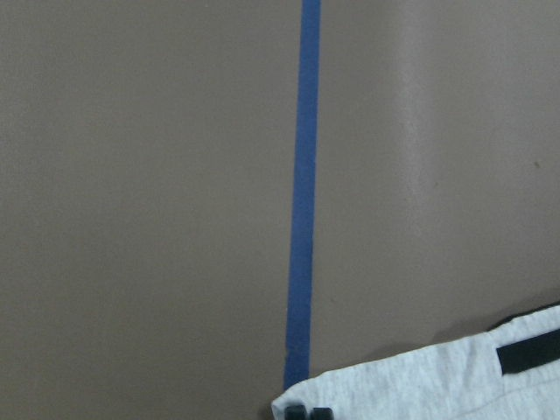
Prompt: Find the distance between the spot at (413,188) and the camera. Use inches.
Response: Approximately 7.8 inches.

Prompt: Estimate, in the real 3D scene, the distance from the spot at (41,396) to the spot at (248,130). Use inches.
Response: Approximately 5.4 inches.

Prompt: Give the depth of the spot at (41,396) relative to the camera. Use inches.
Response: Approximately 6.0 inches.

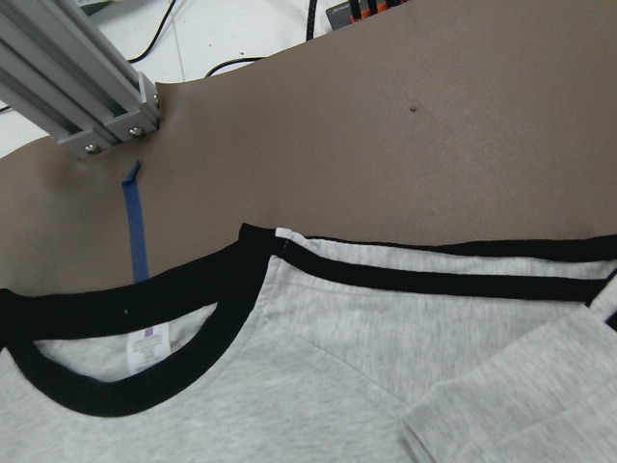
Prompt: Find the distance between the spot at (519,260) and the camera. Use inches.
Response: Approximately 9.2 inches.

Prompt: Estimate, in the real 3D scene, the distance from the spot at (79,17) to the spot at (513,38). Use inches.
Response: Approximately 10.1 inches.

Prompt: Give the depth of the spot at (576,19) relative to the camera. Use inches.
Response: Approximately 10.7 inches.

